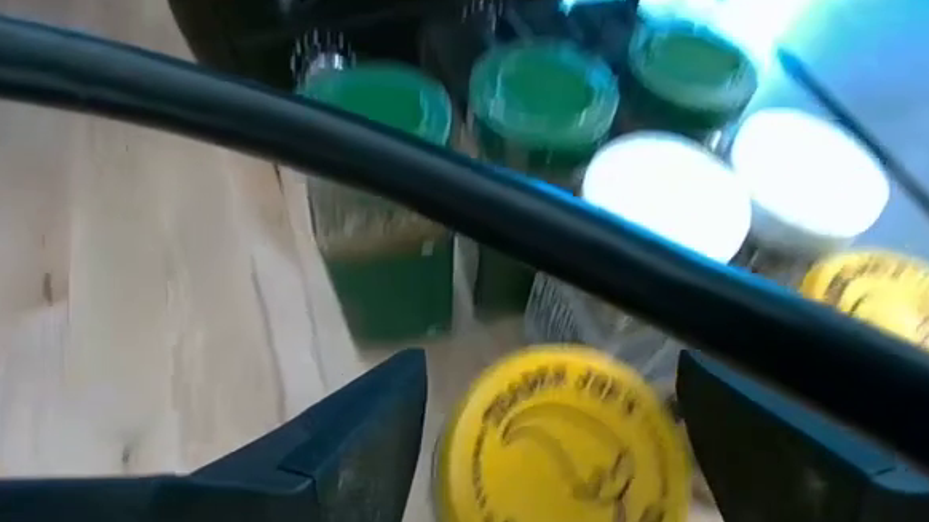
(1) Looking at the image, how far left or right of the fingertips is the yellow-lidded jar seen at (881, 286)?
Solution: Right 79 millimeters
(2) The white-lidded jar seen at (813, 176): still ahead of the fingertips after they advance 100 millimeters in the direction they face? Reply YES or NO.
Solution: NO
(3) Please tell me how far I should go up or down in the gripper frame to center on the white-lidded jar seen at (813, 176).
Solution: Up 33 millimeters
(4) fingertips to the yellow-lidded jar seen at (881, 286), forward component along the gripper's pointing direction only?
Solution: 17 millimeters
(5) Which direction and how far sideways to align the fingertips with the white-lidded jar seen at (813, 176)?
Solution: Right 77 millimeters
